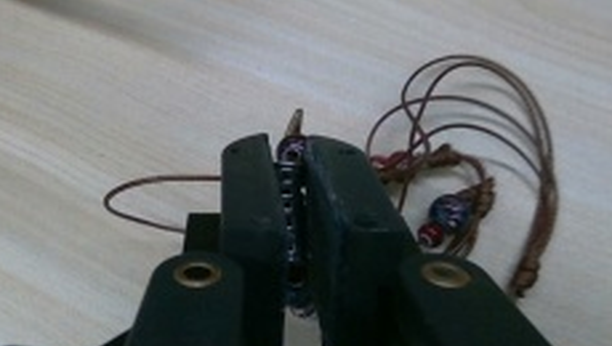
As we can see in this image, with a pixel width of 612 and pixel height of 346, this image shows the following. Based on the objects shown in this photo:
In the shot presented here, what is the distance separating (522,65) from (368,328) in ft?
0.38

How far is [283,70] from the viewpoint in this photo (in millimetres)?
173

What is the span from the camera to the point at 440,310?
68 mm

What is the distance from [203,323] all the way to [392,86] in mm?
120

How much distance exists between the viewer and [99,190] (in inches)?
6.40

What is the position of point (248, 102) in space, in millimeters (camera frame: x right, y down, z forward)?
(-17, -21, 170)

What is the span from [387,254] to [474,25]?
11.8 cm

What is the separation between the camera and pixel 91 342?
149 millimetres

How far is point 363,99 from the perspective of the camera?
169 mm

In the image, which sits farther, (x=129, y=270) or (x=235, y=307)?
(x=129, y=270)

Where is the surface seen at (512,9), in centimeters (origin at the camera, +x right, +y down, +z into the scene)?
(6.0, -4.9, 17.6)

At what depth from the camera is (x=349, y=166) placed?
94 mm

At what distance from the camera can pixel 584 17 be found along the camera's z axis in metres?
0.17

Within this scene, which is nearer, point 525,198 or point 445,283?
point 445,283

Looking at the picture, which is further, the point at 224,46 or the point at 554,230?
the point at 224,46

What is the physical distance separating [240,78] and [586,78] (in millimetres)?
97

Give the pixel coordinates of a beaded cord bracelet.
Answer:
(459, 179)

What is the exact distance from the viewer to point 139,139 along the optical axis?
167 millimetres
